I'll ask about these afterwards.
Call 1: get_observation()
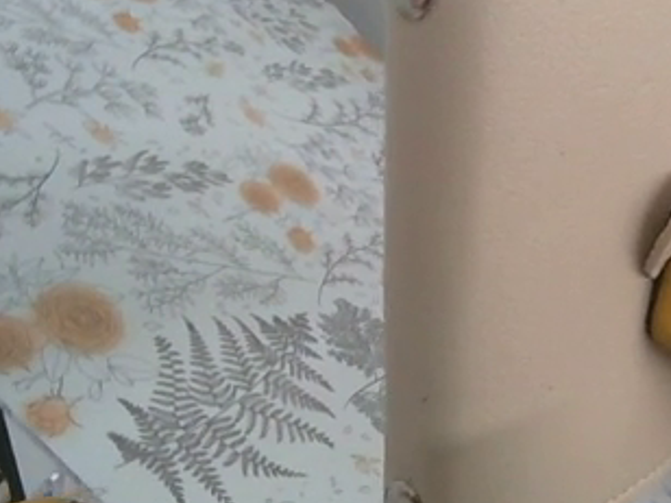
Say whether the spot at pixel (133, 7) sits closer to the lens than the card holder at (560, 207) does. No
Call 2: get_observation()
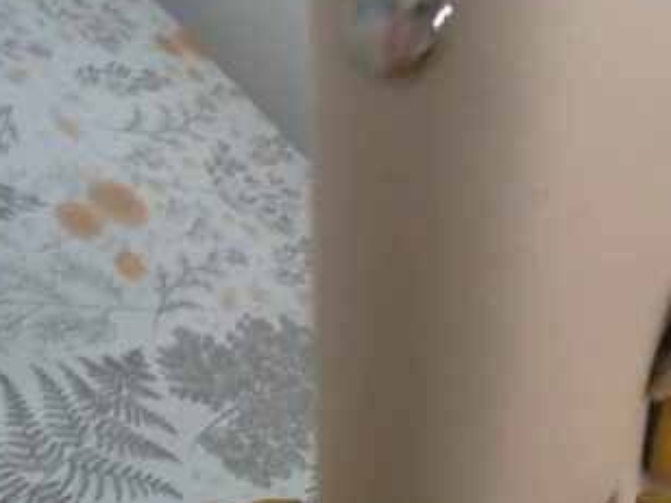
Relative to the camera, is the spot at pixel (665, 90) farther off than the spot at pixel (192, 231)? No
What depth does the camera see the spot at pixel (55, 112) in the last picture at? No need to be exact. 583 mm
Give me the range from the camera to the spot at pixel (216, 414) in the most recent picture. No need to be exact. 476 mm
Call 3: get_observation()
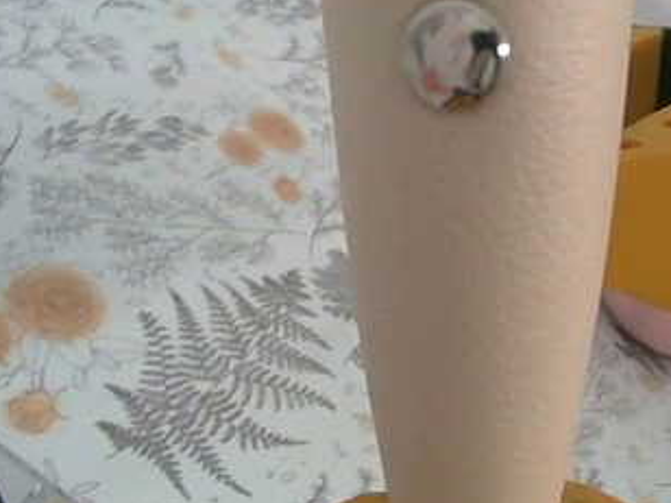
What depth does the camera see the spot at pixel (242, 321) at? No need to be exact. 448 mm
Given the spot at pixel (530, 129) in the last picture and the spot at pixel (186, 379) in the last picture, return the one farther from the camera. The spot at pixel (186, 379) in the last picture
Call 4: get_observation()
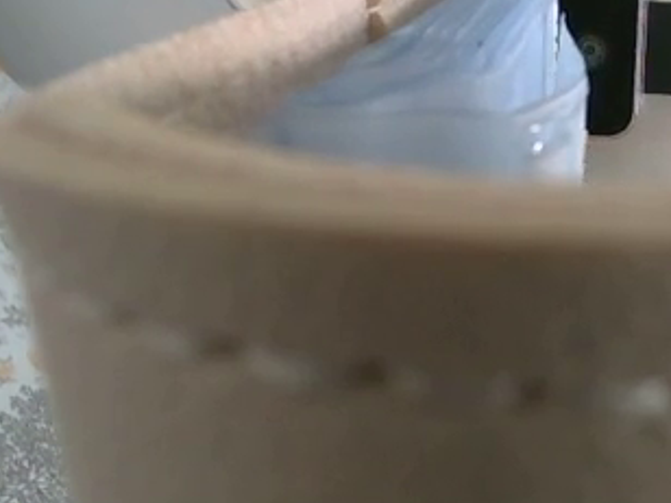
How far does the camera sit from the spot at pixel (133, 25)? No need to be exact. 801 mm
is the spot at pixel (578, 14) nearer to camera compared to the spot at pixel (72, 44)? Yes
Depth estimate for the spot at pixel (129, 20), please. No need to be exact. 802 mm
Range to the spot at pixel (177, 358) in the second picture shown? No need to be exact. 487 mm
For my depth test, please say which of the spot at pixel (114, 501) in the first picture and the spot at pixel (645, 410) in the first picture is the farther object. The spot at pixel (114, 501) in the first picture
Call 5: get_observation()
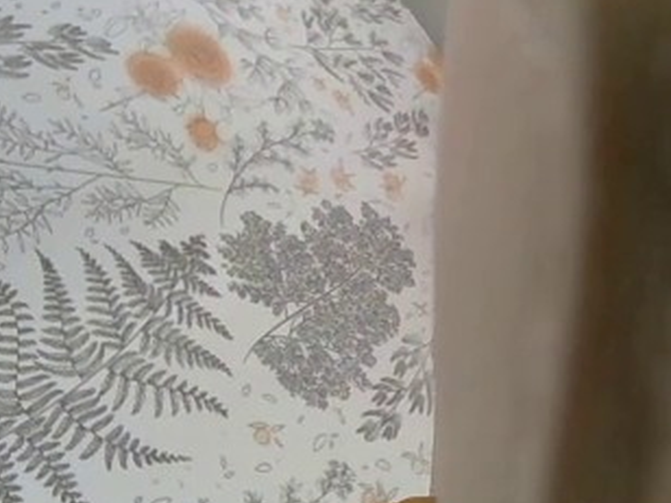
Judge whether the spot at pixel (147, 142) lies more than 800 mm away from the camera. No
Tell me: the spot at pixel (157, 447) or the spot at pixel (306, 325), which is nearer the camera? The spot at pixel (157, 447)
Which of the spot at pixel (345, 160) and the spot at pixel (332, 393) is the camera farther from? The spot at pixel (345, 160)
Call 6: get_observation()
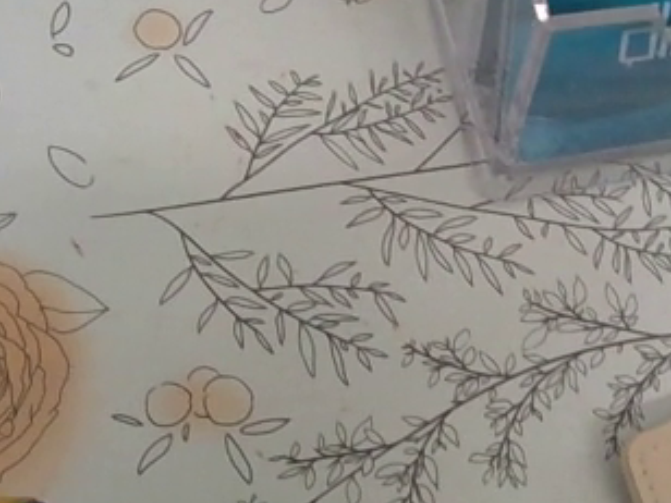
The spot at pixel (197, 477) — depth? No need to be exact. 162 mm
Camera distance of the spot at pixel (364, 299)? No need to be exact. 173 mm
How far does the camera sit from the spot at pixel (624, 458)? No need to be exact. 168 mm
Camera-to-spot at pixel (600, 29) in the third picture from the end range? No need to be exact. 194 mm
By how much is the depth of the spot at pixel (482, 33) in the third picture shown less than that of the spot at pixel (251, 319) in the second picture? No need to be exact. 511 mm
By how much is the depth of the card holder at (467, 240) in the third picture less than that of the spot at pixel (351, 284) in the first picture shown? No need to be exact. 508 mm
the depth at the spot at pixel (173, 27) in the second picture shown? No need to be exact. 806 mm
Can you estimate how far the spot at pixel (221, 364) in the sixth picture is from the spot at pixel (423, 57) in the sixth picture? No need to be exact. 79 mm
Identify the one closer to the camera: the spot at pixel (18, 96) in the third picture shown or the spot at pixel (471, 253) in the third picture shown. The spot at pixel (471, 253) in the third picture shown
